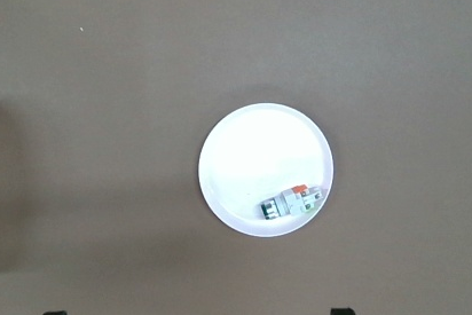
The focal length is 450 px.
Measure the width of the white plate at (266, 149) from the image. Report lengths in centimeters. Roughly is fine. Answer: The white plate at (266, 149): about 19 centimeters.
